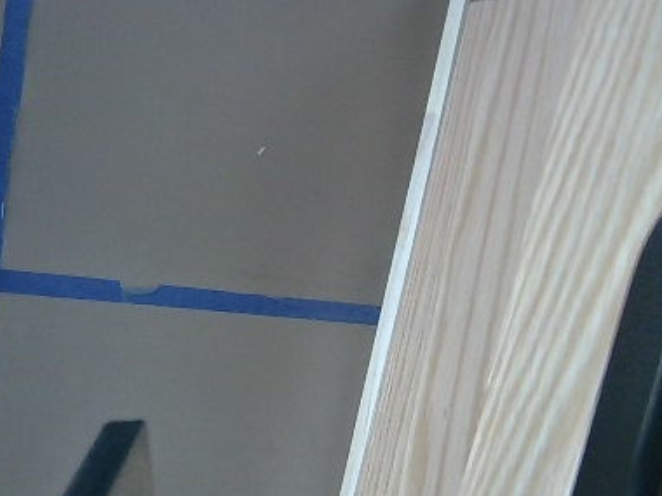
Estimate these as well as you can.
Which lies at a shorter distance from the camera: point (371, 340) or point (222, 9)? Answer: Point (222, 9).
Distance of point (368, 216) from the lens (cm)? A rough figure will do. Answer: 39 cm.
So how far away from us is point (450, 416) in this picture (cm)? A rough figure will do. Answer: 33 cm.
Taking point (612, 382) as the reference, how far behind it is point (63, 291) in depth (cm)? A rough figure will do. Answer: 21 cm.
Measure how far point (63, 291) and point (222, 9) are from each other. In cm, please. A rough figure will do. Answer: 14 cm.
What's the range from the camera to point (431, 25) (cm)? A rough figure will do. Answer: 38 cm.
